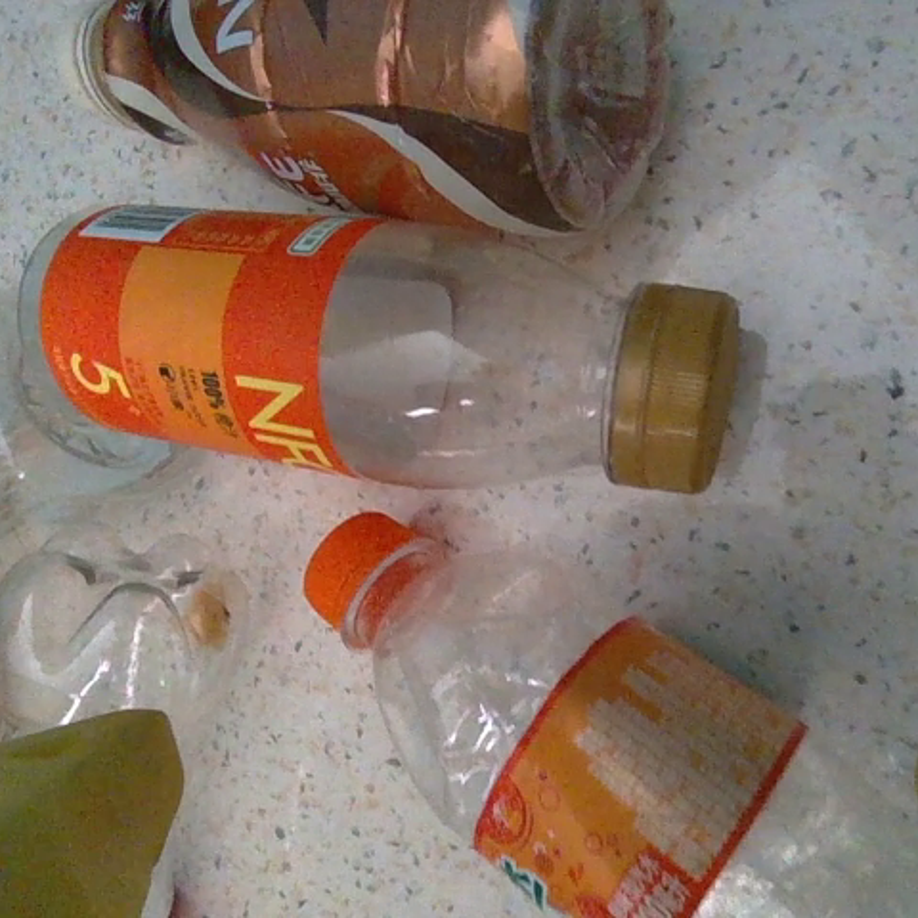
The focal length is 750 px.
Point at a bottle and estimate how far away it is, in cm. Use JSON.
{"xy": [393, 352], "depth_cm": 14.2}
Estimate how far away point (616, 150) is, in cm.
14.7
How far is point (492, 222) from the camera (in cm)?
14.4
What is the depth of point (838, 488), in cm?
16.3
